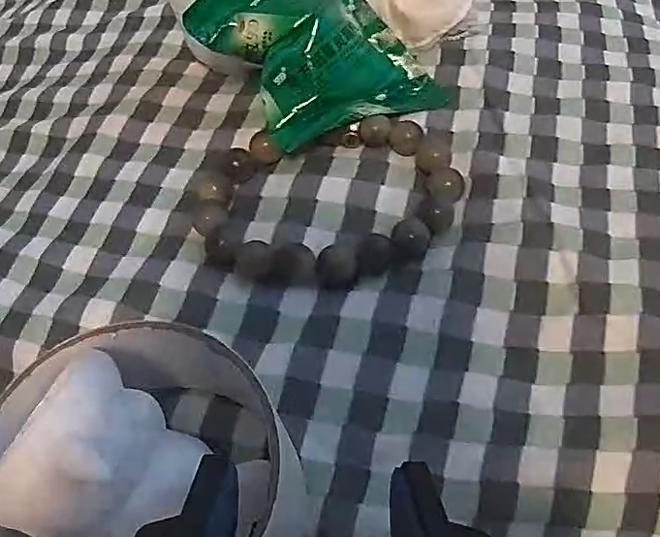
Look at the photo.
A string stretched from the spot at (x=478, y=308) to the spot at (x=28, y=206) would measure 16.3 centimetres.
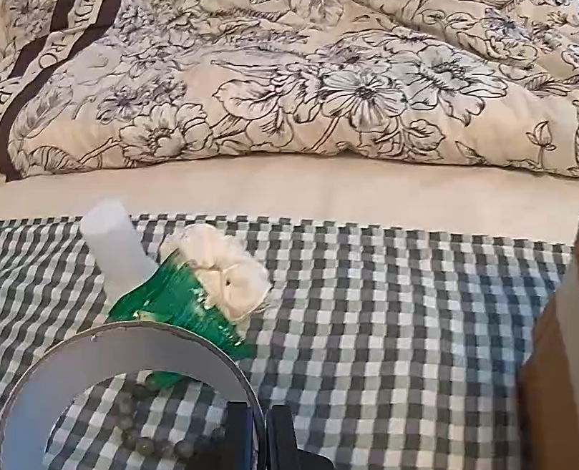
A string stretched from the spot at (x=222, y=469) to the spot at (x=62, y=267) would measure 33.4 centimetres.
